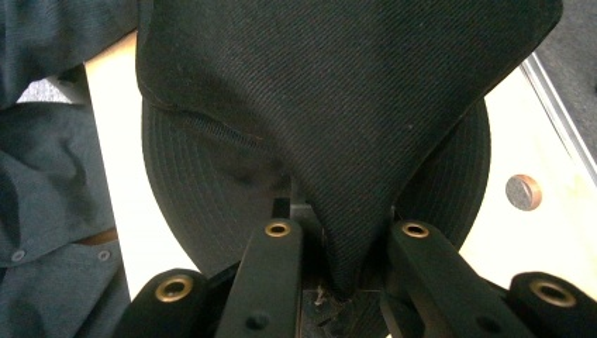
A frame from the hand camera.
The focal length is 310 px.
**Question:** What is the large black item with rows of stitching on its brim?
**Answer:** It is a black fabric hat.

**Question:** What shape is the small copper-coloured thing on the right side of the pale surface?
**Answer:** Round

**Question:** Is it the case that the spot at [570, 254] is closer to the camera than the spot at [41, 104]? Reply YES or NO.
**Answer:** YES

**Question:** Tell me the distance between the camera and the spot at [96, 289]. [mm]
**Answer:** 379 mm

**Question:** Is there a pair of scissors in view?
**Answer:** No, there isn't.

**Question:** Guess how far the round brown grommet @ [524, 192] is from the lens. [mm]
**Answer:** 408 mm

